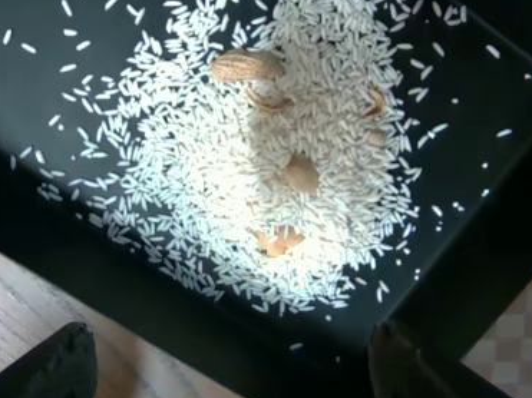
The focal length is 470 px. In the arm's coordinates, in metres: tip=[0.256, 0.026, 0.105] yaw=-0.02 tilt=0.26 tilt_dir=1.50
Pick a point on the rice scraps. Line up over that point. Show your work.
Rice scraps: pixel (254, 168)
Spot straight below the gripper: (223, 208)
Offset right in the picture ≈ 0.013 m
Offset up in the picture ≈ 0.018 m
Picture right, in the arm's axes = (cos(yaw), sin(yaw)) = (cos(-0.02), sin(-0.02)) = (1.000, -0.020)
Picture up, in the arm's axes = (-sin(yaw), cos(yaw)) = (0.020, 1.000)
Move = offset right × picture right + offset up × picture up = 0.013 × (1.000, -0.020) + 0.018 × (0.020, 1.000) = (0.013, 0.018) m
Goal = tip + move = (0.256, 0.026) + (0.013, 0.018) = (0.269, 0.044) m
Length of the move = √(0.013² + 0.018²) = 0.022 m
Lined up to begin with (within 0.02 m)? 0.022 ≥ 0.02, so no
